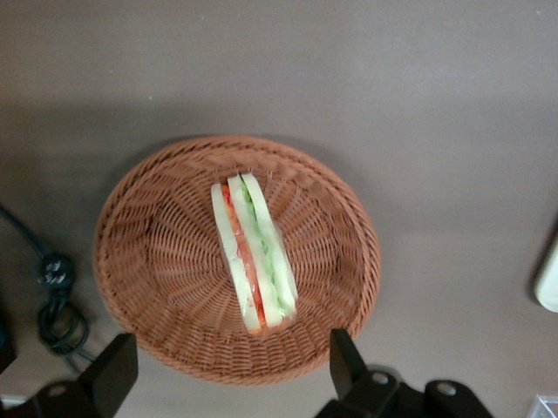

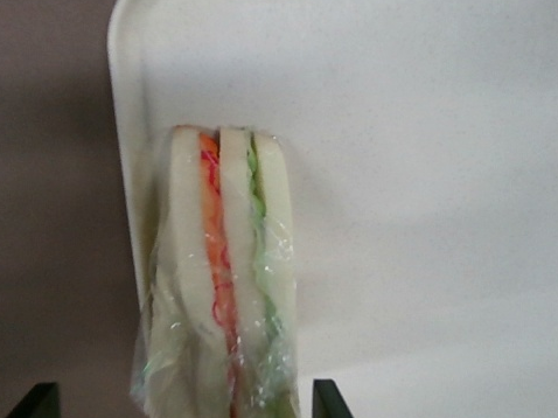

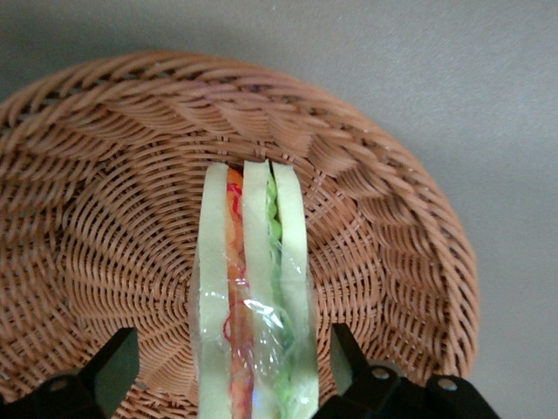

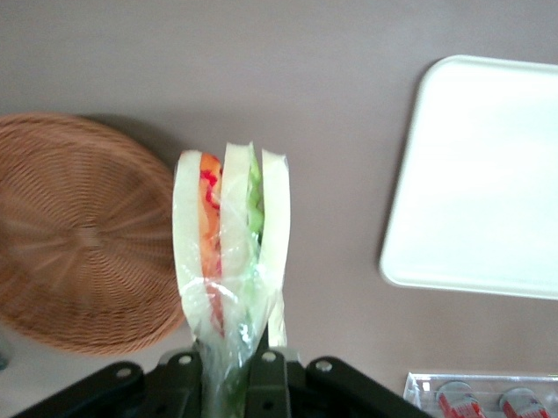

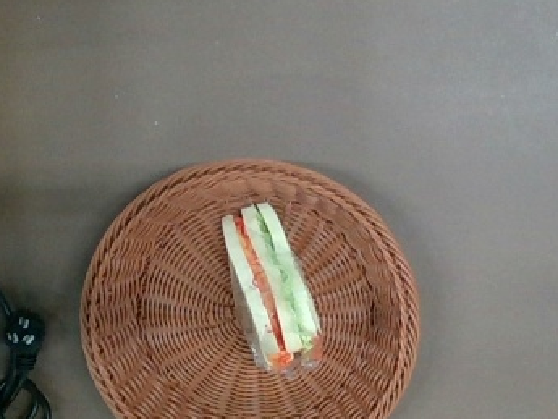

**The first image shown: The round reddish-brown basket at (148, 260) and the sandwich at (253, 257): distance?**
6.3 inches.

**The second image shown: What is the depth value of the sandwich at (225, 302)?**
6.5 inches.

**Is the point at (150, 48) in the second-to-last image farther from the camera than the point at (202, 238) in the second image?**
Yep.

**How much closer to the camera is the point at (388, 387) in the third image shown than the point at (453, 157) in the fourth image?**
10.8 inches.

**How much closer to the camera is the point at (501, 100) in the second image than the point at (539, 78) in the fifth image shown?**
13.4 inches.

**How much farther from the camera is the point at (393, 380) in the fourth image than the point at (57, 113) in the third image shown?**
14.1 inches.

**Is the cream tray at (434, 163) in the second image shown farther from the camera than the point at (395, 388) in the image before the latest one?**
Nope.

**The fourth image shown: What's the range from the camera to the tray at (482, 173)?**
15.0 inches.

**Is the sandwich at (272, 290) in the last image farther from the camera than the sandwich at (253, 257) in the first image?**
Yep.

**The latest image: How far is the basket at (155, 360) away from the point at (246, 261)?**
6.1 inches.

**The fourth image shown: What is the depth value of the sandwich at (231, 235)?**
5.2 inches.

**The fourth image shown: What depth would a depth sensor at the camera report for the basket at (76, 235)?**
16.0 inches.

